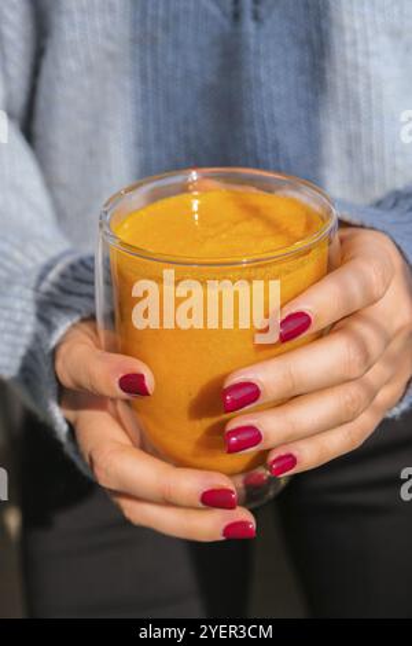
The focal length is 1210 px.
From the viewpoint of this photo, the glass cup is 0.432 metres away.
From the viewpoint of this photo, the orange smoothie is 0.432 metres away.
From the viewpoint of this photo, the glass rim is 0.414 metres away.
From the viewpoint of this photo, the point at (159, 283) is 0.423 metres away.
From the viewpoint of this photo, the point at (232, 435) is 0.442 metres away.
